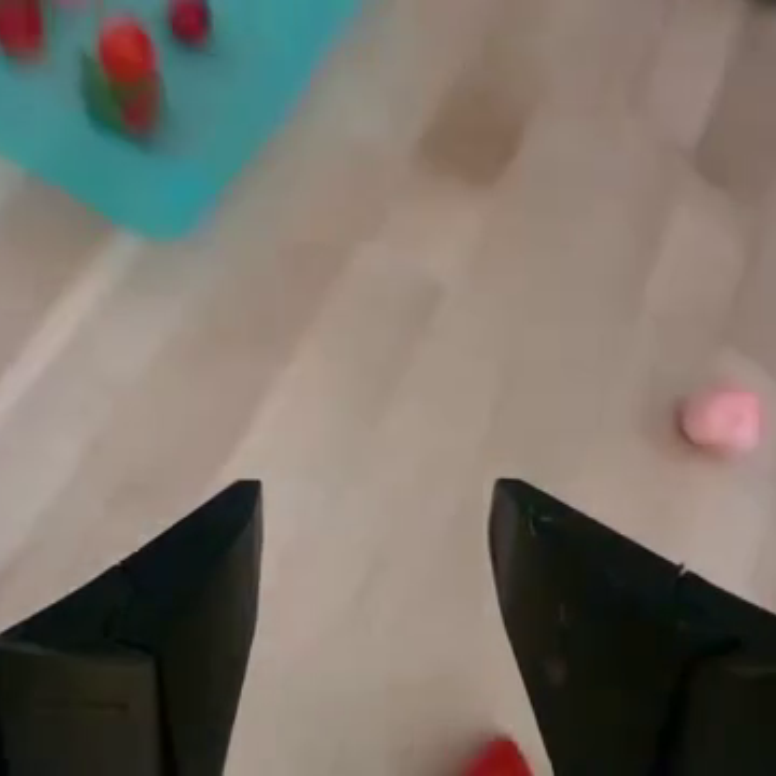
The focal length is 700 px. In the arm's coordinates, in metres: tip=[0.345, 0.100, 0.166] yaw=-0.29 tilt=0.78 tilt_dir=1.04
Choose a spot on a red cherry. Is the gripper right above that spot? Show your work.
Red cherry: at (126, 44)
Going straight down, the gripper lands at: (241, 621)
Gap right in the picture: about -0.063 m
Gap up in the picture: about 0.214 m
Picture right, in the arm's axes = (cos(yaw), sin(yaw)) = (cos(-0.29), sin(-0.29)) = (0.958, -0.286)
Picture up, in the arm's axes = (-sin(yaw), cos(yaw)) = (0.286, 0.958)
Move = gap right * picture right + gap up * picture up = -0.063 * (0.958, -0.286) + 0.214 * (0.286, 0.958) = (0.001, 0.223) m
New position = tip + move = (0.345, 0.100) + (0.001, 0.223) = (0.346, 0.323) m
Distance to move = sqrt(0.001^2 + 0.223^2) = 0.223 m
Lined up (within 0.02 m)? 0.223 >= 0.02, so no
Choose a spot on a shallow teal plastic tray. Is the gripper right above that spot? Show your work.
Shallow teal plastic tray: at (11, 104)
Going straight down, the gripper lands at: (241, 621)
Gap right in the picture: about -0.101 m
Gap up in the picture: about 0.178 m
Picture right, in the arm's axes = (cos(yaw), sin(yaw)) = (cos(-0.29), sin(-0.29)) = (0.958, -0.286)
Picture up, in the arm's axes = (-sin(yaw), cos(yaw)) = (0.286, 0.958)
Move = gap right * picture right + gap up * picture up = -0.101 * (0.958, -0.286) + 0.178 * (0.286, 0.958) = (-0.046, 0.199) m
New position = tip + move = (0.345, 0.100) + (-0.046, 0.199) = (0.299, 0.299) m
Distance to move = sqrt((-0.046)^2 + 0.199^2) = 0.204 m
Lined up (within 0.02 m)? 0.204 >= 0.02, so no
